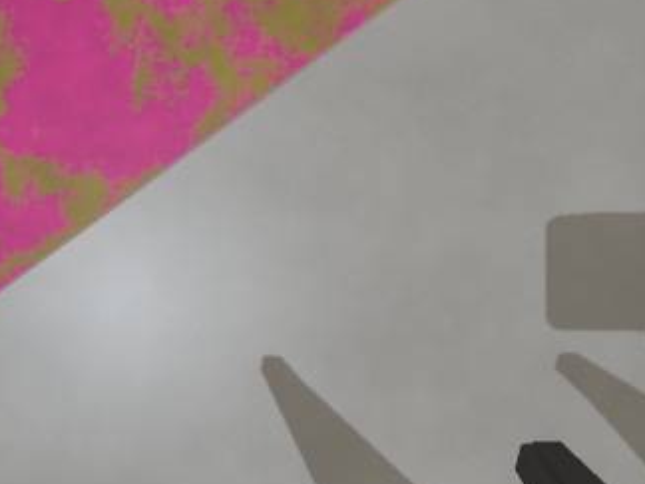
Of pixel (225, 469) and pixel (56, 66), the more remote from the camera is pixel (56, 66).
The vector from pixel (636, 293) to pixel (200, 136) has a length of 84.9 cm.
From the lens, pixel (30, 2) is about 104.0 cm away.
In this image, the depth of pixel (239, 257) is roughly 24.9 cm.
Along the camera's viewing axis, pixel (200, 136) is 102.9 cm out.
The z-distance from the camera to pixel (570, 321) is 24.8 cm.
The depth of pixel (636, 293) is 24.9 cm.
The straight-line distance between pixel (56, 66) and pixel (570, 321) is 97.4 cm.
